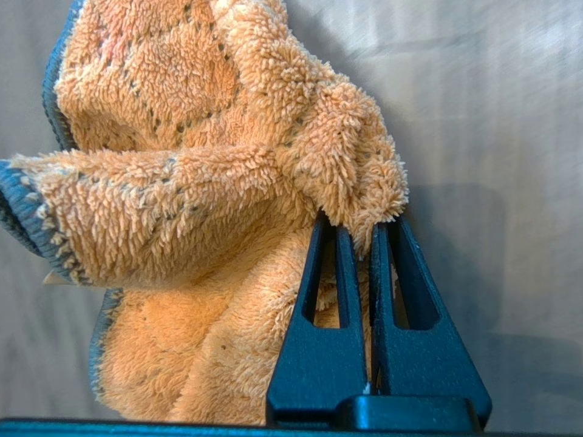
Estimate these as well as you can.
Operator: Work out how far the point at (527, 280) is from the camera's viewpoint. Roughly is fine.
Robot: 131 mm
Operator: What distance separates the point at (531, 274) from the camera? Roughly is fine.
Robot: 130 mm
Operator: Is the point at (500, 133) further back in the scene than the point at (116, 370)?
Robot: no
